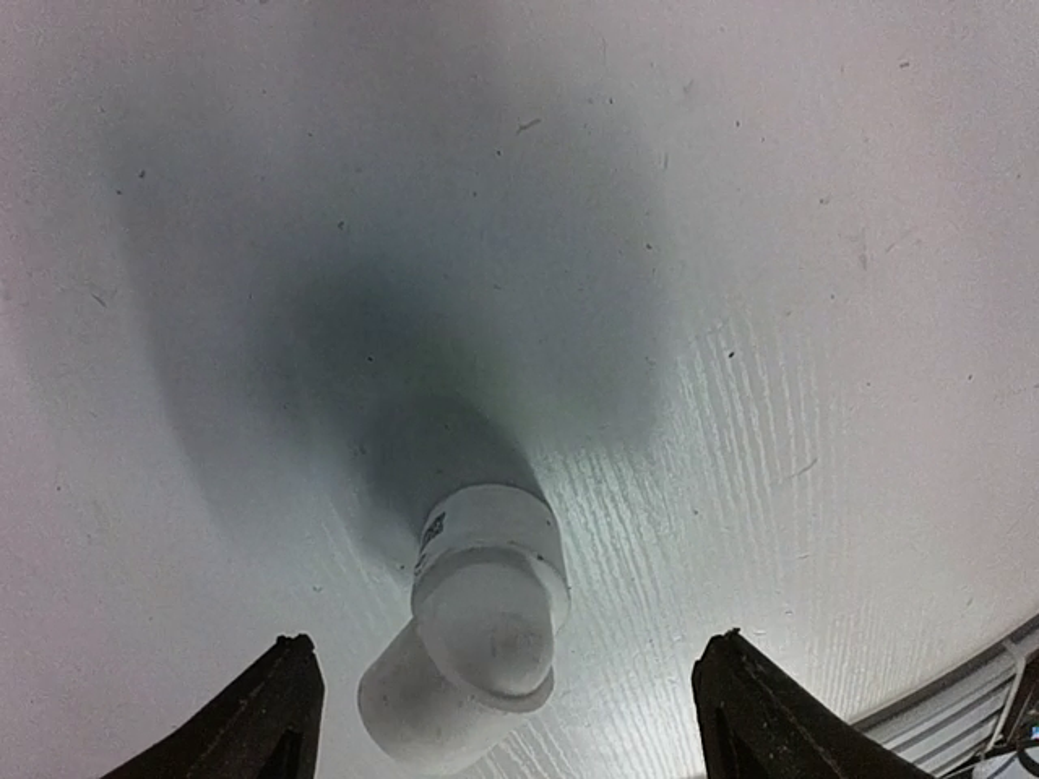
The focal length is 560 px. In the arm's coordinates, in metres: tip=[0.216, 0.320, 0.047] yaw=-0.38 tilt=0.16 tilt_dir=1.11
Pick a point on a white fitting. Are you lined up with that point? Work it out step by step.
White fitting: pixel (463, 674)
Going straight down, the gripper lands at: (519, 645)
Error right in the image ≈ -0.011 m
Error up in the image ≈ -0.003 m
Image right, in the arm's axes = (cos(yaw), sin(yaw)) = (cos(-0.38), sin(-0.38)) = (0.929, -0.371)
Image up, in the arm's axes = (-sin(yaw), cos(yaw)) = (0.371, 0.929)
Move = error right × image right + error up × image up = -0.011 × (0.929, -0.371) + (-0.003) × (0.371, 0.929) = (-0.011, 0.001) m
Target = tip + move = (0.216, 0.320) + (-0.011, 0.001) = (0.205, 0.321) m
Length of the move = √((-0.011)² + 0.001²) = 0.011 m
Lined up (within 0.02 m)? 0.011 < 0.02, so yes
